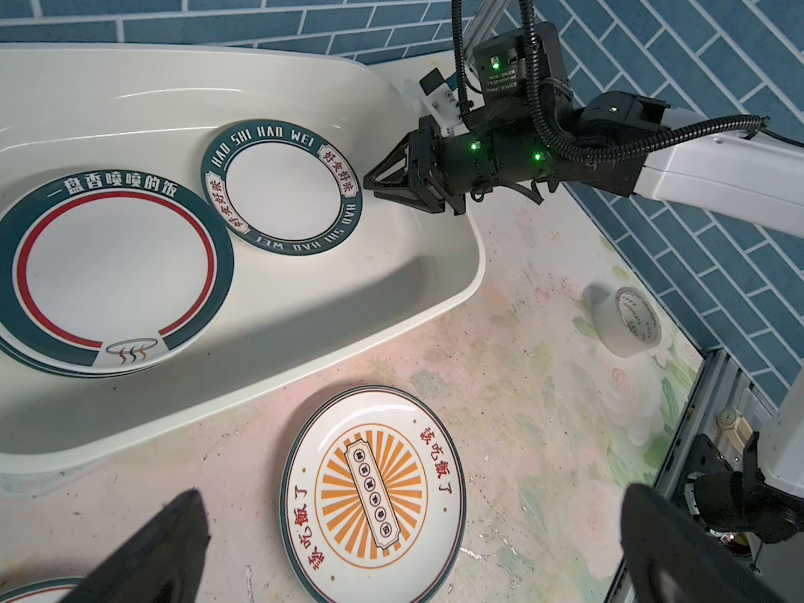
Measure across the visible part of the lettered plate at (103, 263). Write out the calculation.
True span ≈ 17.8 cm
Edge pixels: (101, 170), (101, 376)
Span in the image = 376 − 170 = 206 px
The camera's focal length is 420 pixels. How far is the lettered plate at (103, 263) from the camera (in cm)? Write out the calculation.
Depth = focal length × true span / span in the image = 420 × 17.8 / 206 = 36.3 cm
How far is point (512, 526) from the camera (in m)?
0.441
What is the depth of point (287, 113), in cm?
53.1
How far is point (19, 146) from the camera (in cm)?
38.4
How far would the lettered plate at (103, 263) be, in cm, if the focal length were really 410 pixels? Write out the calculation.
Depth = focal length × true span / span in the image = 410 × 17.8 / 206 = 35.4 cm
